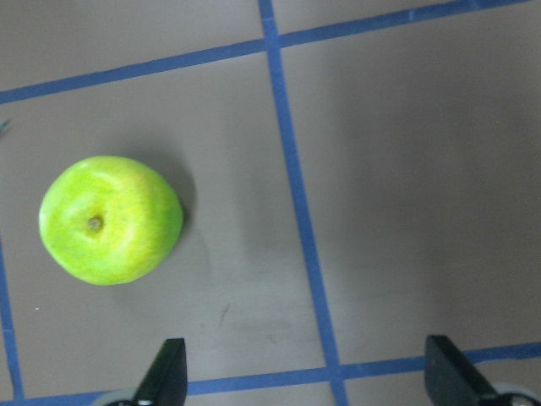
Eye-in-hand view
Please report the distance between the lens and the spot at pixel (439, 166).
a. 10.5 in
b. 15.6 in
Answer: a.
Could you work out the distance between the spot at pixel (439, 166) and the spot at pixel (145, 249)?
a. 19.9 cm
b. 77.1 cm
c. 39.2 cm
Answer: a.
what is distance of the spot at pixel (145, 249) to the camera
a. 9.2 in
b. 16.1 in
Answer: a.
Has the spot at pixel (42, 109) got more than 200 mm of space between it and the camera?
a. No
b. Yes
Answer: b.
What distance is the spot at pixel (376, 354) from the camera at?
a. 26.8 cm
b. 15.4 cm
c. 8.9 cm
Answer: a.
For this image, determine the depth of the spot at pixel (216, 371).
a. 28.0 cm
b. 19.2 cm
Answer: a.
